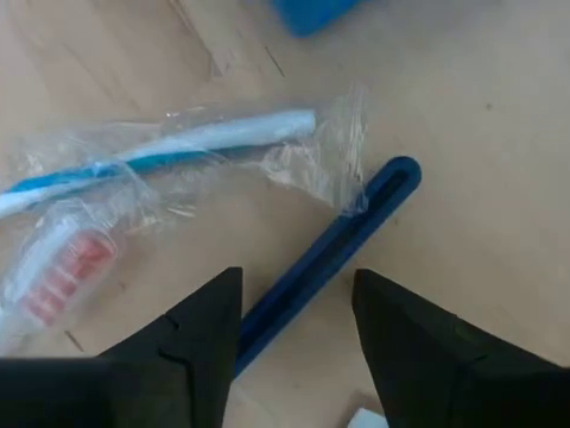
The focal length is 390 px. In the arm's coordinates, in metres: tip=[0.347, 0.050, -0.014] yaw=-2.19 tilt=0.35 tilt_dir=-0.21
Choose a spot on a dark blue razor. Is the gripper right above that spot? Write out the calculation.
Dark blue razor: pixel (333, 268)
Where the gripper would land: (307, 281)
Error right in the image ≈ 0.007 m
Error up in the image ≈ 0.005 m
Image right, in the arm's axes = (cos(yaw), sin(yaw)) = (cos(-2.19), sin(-2.19)) = (-0.580, -0.814)
Image up, in the arm's axes = (-sin(yaw), cos(yaw)) = (0.814, -0.580)
Move = error right * image right + error up * image up = 0.007 * (-0.580, -0.814) + 0.005 * (0.814, -0.580) = (0.000, -0.009) m
Goal = tip + move = (0.347, 0.050) + (0.000, -0.009) = (0.347, 0.041) m
Length of the move = sqrt(0.000^2 + (-0.009)^2) = 0.009 m
Lined up (within 0.02 m)? 0.009 < 0.02, so yes
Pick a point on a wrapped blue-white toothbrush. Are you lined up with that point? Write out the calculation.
Wrapped blue-white toothbrush: pixel (131, 161)
Where the gripper would land: (307, 281)
Error right in the image ≈ -0.050 m
Error up in the image ≈ 0.034 m
Image right, in the arm's axes = (cos(yaw), sin(yaw)) = (cos(-2.19), sin(-2.19)) = (-0.580, -0.814)
Image up, in the arm's axes = (-sin(yaw), cos(yaw)) = (0.814, -0.580)
Move = error right * image right + error up * image up = -0.050 * (-0.580, -0.814) + 0.034 * (0.814, -0.580) = (0.057, 0.021) m
Goal = tip + move = (0.347, 0.050) + (0.057, 0.021) = (0.404, 0.071) m
Length of the move = sqrt(0.057^2 + 0.021^2) = 0.061 m
Lined up (within 0.02 m)? 0.061 >= 0.02, so no
